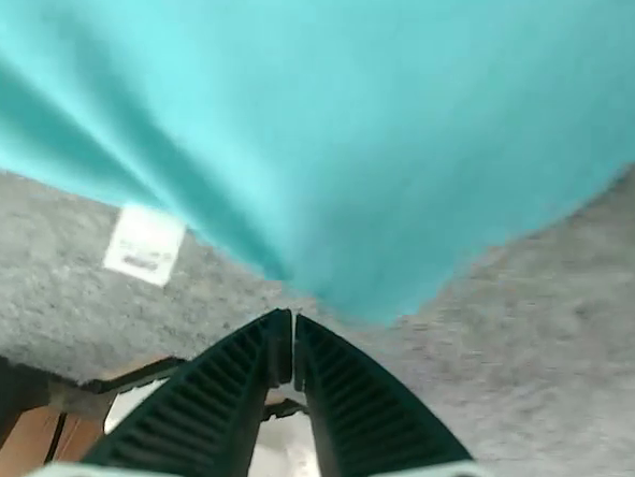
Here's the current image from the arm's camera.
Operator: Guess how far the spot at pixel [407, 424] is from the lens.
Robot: 89mm
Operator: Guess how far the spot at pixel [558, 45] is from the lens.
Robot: 93mm
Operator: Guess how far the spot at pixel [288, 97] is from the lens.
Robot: 106mm
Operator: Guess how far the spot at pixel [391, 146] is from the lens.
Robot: 111mm
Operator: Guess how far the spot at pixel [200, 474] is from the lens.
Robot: 79mm
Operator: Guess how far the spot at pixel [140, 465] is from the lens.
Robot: 78mm
